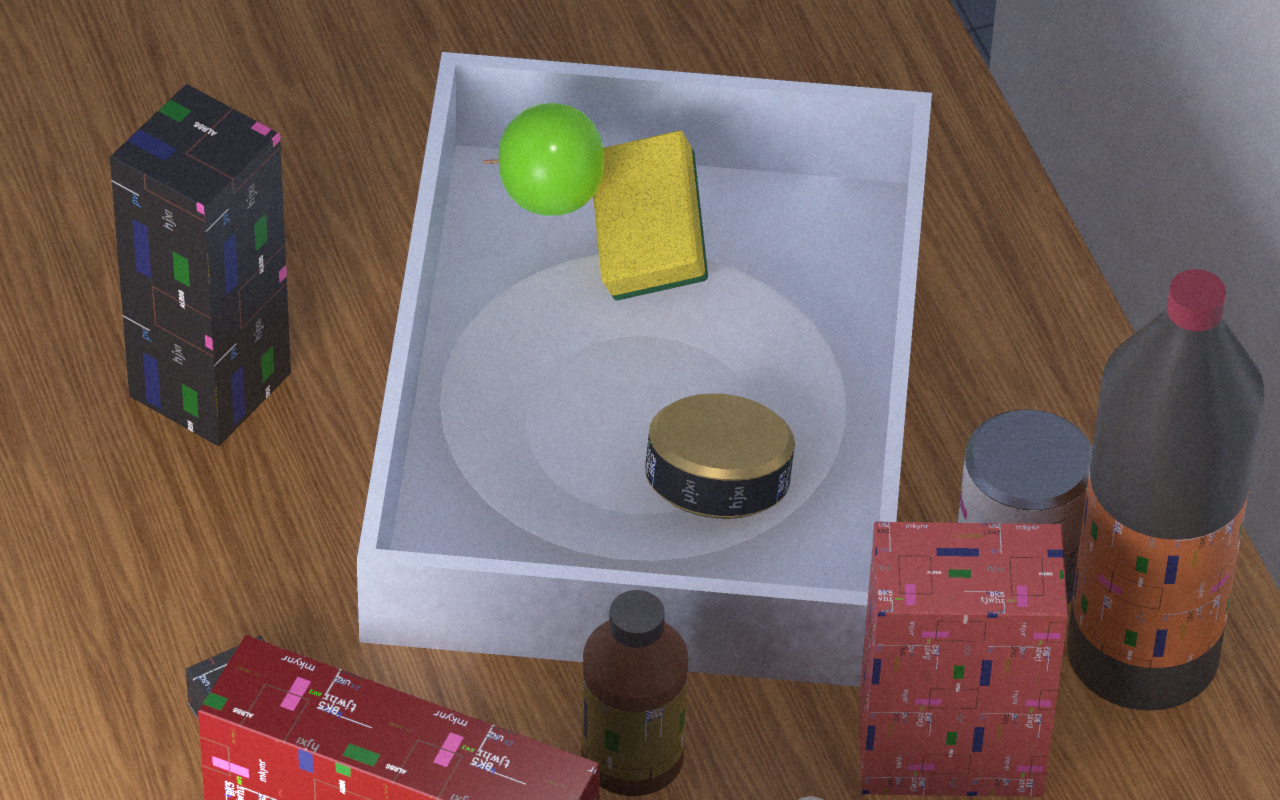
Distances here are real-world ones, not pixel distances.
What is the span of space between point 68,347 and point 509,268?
0.890 ft

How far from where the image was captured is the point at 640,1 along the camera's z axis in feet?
11.041

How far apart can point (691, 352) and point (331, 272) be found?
22.8cm

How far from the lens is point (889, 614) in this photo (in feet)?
9.315

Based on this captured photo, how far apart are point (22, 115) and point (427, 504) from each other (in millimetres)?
405

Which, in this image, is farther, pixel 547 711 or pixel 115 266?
pixel 115 266

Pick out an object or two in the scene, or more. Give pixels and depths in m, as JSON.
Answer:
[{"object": "bottle", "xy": [635, 697], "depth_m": 2.891}, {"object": "sponge", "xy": [649, 217], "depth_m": 3.164}]

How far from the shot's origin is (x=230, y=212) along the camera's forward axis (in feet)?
9.809

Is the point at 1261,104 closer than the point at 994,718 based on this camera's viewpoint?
No

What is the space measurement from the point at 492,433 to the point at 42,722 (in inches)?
12.76

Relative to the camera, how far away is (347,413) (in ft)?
10.296

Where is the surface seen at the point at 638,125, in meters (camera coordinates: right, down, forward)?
(-0.001, -0.169, 3.248)

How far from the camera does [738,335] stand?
316.7cm

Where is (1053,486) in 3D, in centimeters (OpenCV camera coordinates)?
(23.2, 4.9, 297.0)

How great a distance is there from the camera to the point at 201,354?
3062mm

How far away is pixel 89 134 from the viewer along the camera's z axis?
328.1 centimetres

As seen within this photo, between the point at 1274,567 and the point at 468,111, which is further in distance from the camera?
the point at 1274,567

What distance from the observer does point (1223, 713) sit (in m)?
3.007
